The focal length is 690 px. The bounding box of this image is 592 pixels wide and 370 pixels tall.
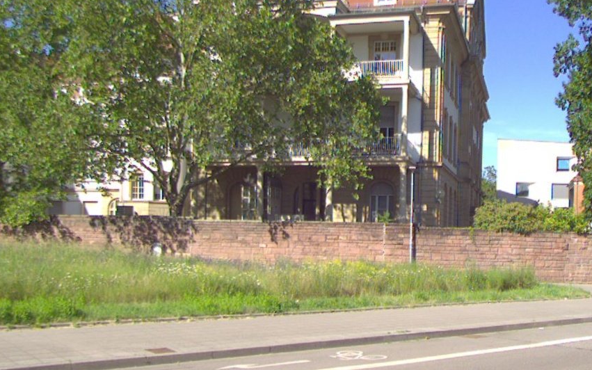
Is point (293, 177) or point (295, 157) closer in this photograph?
point (295, 157)

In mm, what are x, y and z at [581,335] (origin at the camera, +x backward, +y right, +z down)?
(-12699, 5492, 2760)

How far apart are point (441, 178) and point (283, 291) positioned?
90.2 feet

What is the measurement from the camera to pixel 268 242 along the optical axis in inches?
1234

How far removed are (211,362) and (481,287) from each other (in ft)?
43.3

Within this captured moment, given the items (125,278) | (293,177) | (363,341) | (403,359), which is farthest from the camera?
(293,177)

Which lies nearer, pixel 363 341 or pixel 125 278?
pixel 363 341

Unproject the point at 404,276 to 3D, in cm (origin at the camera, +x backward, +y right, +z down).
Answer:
(-1908, 306, 247)

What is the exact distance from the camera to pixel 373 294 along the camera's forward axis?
17180 millimetres

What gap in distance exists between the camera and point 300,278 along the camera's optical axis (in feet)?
55.4

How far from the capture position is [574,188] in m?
73.6

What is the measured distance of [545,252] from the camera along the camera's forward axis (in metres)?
29.4

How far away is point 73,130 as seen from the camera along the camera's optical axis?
2850 centimetres

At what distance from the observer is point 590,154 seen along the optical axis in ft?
200

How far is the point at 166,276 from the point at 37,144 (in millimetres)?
16466

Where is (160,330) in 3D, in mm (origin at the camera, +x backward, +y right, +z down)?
(-11320, -2200, 2293)

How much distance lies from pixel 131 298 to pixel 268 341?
4587 millimetres

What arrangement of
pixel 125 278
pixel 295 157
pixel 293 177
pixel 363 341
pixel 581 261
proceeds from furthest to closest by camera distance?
1. pixel 293 177
2. pixel 295 157
3. pixel 581 261
4. pixel 125 278
5. pixel 363 341

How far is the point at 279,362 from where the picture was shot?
30.9ft

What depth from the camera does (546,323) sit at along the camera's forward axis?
14734 mm

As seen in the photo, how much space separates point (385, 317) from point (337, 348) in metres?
3.36

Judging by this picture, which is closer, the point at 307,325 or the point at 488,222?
the point at 307,325

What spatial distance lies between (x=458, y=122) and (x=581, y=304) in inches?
1376
